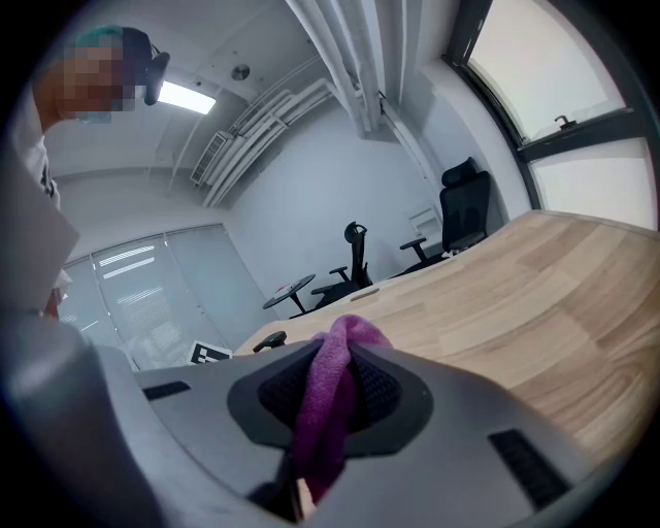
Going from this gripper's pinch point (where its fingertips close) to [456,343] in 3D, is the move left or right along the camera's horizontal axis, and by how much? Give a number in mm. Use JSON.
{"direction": "right", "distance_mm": 187}

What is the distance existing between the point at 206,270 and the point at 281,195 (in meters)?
1.623

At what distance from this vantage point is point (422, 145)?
127.2cm

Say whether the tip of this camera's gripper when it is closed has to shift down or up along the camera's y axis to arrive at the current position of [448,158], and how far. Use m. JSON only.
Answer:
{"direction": "up", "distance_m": 1.033}

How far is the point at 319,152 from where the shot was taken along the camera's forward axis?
6.150ft

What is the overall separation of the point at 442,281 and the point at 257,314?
2.761m

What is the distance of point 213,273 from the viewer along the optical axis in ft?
6.794

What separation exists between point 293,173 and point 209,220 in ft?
5.458

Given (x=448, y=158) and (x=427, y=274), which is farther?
(x=448, y=158)

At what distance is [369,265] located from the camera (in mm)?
2129

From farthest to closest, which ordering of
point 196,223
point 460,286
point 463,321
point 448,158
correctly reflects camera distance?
1. point 196,223
2. point 448,158
3. point 460,286
4. point 463,321

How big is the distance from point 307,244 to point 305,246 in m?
0.048

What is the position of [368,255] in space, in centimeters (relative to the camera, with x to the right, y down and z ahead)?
(47.7, -13.3, 209.0)

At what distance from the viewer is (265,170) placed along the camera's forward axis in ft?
7.155

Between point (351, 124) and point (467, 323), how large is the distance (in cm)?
243.4

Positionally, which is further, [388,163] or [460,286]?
[388,163]

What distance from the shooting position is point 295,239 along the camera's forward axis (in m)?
2.318

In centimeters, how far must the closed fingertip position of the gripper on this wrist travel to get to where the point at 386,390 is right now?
5.5

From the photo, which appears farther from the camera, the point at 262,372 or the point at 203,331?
the point at 203,331

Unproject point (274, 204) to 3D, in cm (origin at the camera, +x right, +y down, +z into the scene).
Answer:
(-92.4, -94.8, 227.1)

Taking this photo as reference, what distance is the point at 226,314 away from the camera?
2016 mm

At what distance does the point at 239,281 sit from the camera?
241.4 cm

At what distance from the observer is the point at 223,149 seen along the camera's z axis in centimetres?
155.8

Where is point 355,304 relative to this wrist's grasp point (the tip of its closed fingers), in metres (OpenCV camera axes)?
(0.079, 0.080, 0.403)

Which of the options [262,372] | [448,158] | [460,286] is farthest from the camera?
[448,158]

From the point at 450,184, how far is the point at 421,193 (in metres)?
0.697

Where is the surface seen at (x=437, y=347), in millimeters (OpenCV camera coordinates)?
(160, 126, 197)
